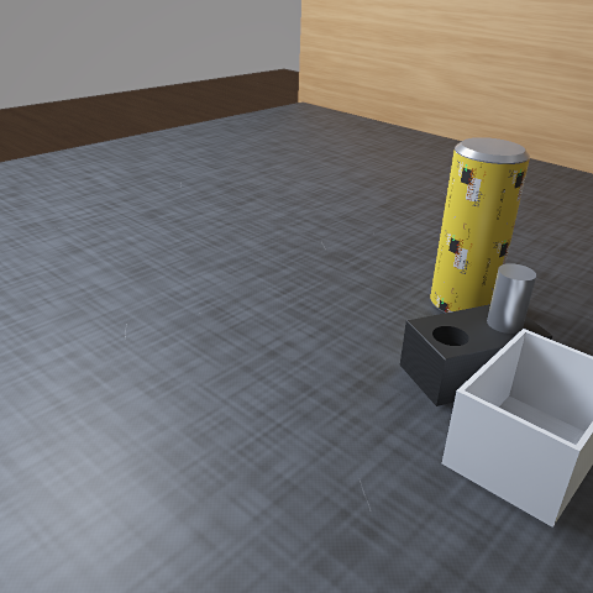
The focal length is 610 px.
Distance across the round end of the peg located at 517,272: 0.9 inches
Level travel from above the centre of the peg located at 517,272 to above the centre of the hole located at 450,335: 1.7 inches
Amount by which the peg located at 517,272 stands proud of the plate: 1.6 inches
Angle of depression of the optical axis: 30 degrees
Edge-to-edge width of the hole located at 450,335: 0.9 inches
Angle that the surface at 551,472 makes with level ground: 90 degrees
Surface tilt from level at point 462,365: 90 degrees
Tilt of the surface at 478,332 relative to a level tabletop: 0 degrees
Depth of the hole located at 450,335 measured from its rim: 0.5 inches
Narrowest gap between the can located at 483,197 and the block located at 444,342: 1.2 inches
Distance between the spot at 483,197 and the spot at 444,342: 4.3 inches
